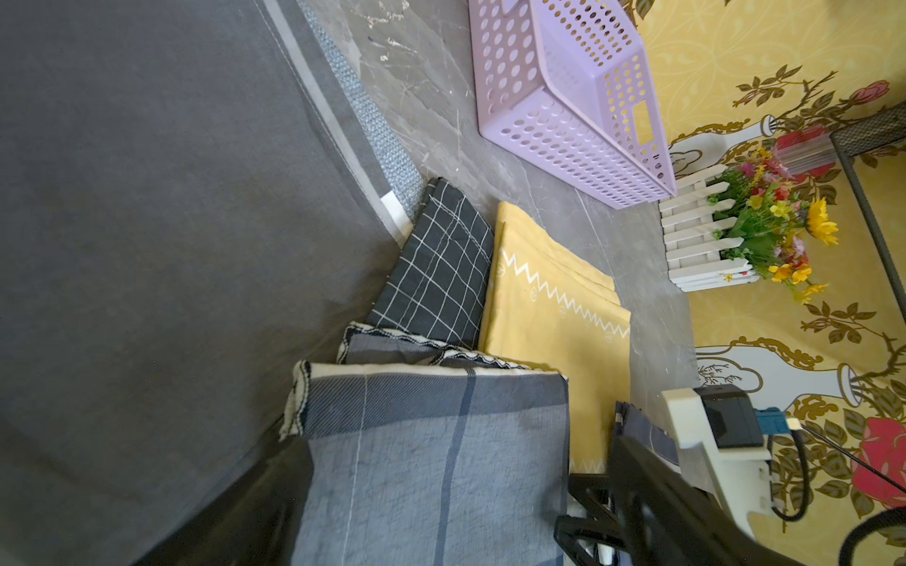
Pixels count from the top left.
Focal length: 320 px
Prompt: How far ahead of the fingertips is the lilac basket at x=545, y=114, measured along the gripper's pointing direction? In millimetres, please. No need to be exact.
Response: about 241 millimetres

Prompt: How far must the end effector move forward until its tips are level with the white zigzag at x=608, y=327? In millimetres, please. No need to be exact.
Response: about 237 millimetres

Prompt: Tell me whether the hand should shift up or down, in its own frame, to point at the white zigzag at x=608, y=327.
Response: down

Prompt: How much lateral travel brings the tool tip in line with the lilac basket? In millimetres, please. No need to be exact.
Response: 78 millimetres right

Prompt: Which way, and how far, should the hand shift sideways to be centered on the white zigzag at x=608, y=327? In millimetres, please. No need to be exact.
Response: 177 millimetres right

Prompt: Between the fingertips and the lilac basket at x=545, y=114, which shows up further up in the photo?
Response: the lilac basket at x=545, y=114

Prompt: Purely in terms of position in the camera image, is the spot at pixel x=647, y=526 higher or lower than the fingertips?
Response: lower

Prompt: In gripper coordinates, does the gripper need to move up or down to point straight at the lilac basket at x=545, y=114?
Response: up

